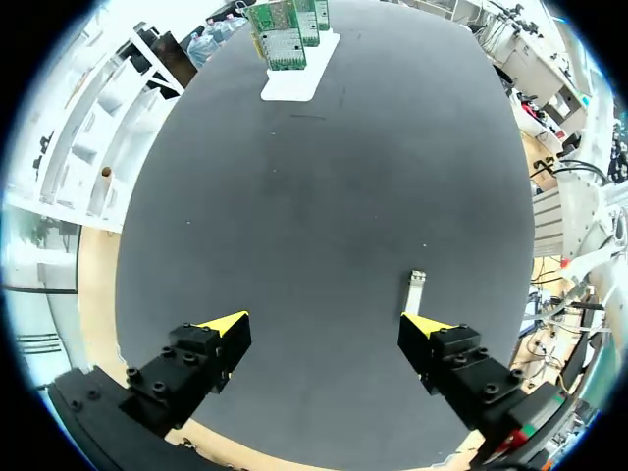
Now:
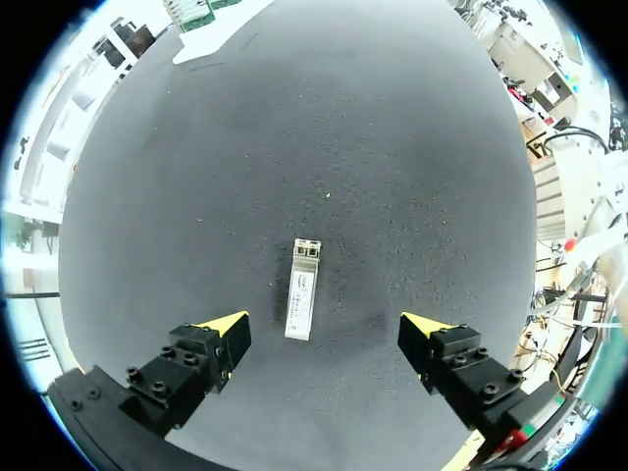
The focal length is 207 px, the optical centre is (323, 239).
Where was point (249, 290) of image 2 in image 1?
[383, 300]
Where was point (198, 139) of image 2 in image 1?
[333, 195]
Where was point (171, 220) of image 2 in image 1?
[319, 255]
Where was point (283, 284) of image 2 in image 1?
[402, 294]
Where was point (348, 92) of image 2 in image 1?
[430, 173]
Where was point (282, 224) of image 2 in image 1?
[402, 261]
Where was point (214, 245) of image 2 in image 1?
[359, 274]
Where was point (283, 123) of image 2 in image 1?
[396, 194]
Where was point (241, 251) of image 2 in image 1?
[379, 277]
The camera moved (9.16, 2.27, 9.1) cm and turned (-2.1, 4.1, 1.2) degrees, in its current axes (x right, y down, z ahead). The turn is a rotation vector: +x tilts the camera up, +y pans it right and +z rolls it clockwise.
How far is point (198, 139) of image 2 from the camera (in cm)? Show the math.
Same point in image 1: (333, 195)
Lens distortion: too large to triangulate
Estimated depth: about 12.7 cm
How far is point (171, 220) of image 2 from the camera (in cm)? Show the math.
Same point in image 1: (319, 255)
Lens distortion: too large to triangulate
Estimated depth: about 12.0 cm
